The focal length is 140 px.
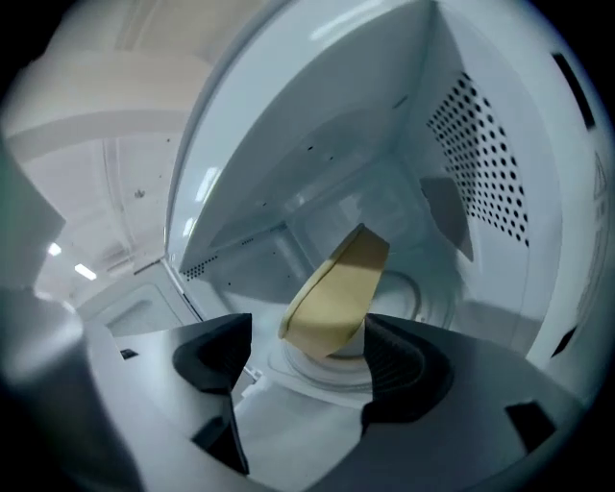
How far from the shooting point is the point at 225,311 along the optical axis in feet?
0.656

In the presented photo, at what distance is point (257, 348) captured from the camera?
0.709ft

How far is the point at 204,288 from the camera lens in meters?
0.188
